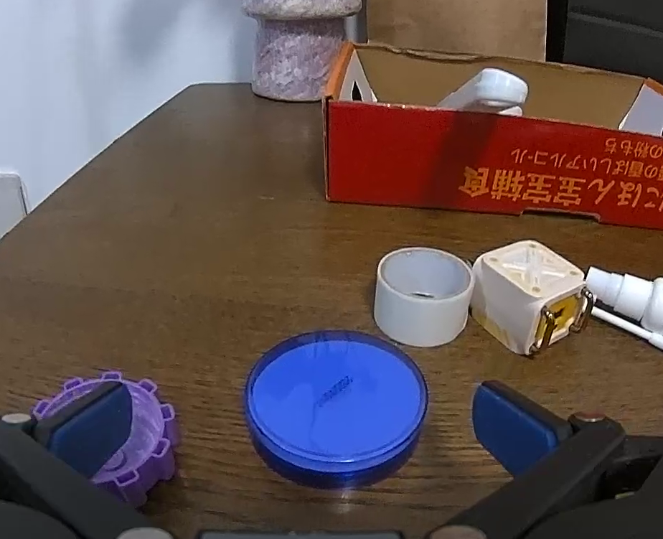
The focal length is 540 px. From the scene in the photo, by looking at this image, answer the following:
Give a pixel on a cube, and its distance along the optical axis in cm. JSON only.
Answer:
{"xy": [524, 296], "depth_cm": 21.6}

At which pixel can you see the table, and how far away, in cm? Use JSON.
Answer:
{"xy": [176, 219], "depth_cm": 33.1}

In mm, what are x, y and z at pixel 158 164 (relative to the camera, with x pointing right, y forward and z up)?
(-137, 406, 83)

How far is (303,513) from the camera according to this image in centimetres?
16.4

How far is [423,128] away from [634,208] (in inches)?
6.33

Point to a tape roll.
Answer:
[422,296]

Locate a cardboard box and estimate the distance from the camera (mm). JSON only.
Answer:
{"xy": [537, 163], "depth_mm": 317}

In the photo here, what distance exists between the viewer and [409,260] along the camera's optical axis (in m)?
0.253

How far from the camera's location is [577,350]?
23.1cm

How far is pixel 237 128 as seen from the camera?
0.480 meters

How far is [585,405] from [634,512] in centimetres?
15.7

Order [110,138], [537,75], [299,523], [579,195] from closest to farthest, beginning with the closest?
[299,523] → [579,195] → [537,75] → [110,138]

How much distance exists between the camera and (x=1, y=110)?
71.5cm

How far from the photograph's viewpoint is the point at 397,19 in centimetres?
54.4

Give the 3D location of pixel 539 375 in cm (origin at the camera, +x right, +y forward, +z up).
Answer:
(9.1, 21.8, -4.6)

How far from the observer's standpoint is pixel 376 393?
0.184 m

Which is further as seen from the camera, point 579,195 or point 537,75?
point 537,75

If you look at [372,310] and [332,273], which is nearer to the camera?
[372,310]

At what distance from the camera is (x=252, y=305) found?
0.850ft

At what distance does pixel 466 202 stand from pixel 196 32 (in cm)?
47.1

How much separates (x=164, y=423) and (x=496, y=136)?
0.819 ft
